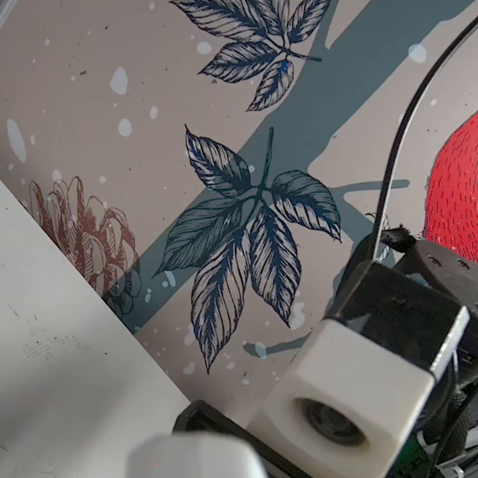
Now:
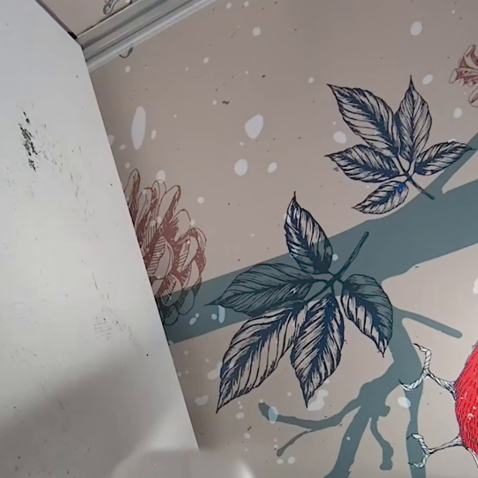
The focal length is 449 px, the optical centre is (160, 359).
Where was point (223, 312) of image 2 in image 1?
[172, 275]
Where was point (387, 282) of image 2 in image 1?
[312, 167]
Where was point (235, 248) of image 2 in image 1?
[155, 209]
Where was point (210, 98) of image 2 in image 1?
[67, 76]
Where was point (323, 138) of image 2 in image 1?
[188, 57]
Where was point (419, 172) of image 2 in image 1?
[295, 41]
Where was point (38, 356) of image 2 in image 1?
out of view
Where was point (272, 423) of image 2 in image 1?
[264, 358]
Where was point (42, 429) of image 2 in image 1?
out of view
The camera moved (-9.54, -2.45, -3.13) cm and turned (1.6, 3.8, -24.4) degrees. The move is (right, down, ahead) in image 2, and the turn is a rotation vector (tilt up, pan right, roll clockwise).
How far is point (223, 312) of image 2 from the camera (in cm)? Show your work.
In image 1: (172, 275)
Lens distortion: small, but non-square pixels can throw off triangulation
Estimated depth ≈ 81.1 cm
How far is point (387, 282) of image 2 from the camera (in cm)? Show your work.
In image 1: (312, 167)
Lens distortion: small, but non-square pixels can throw off triangulation
Estimated depth ≈ 71.6 cm
